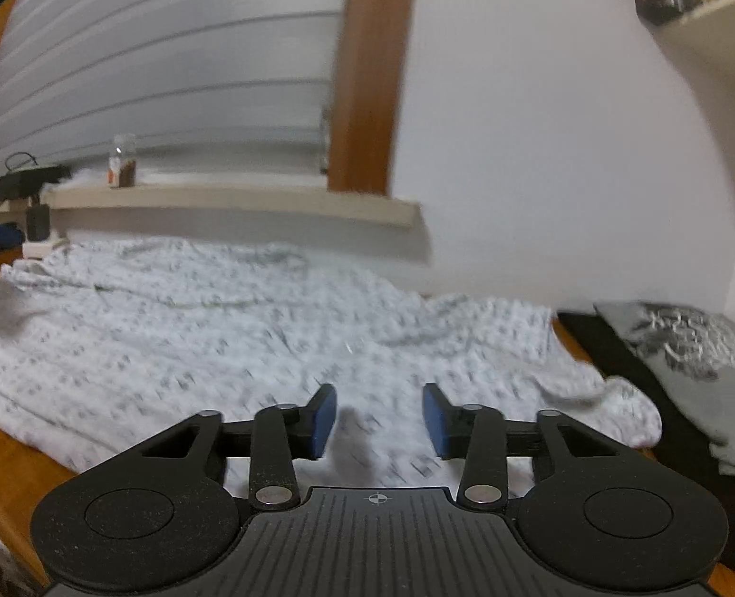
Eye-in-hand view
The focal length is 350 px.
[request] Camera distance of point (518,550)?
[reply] 40 mm.
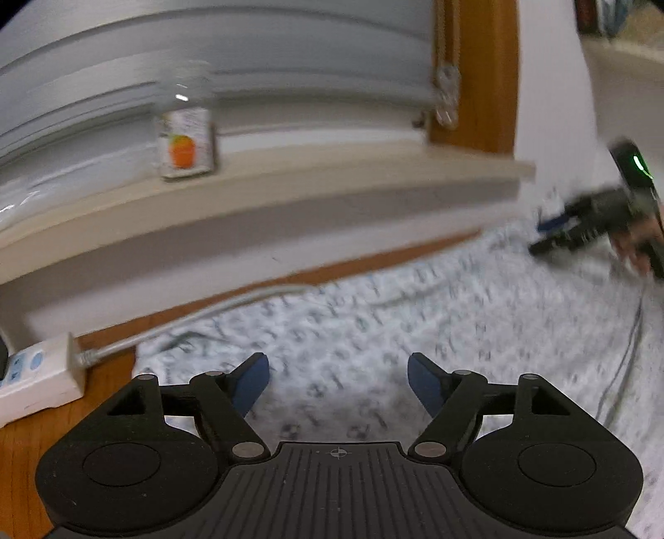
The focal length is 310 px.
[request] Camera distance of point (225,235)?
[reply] 261 mm.
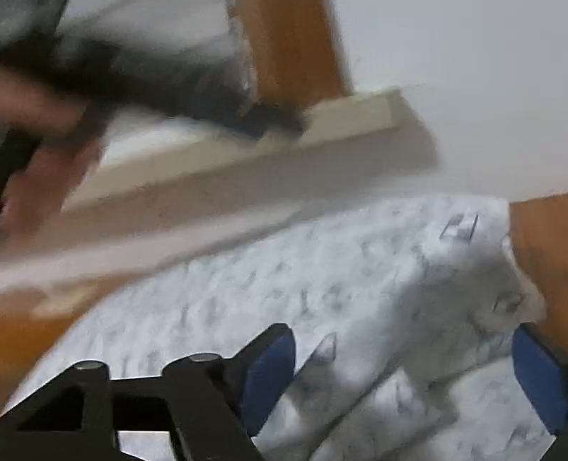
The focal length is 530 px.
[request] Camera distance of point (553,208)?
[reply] 387 mm.
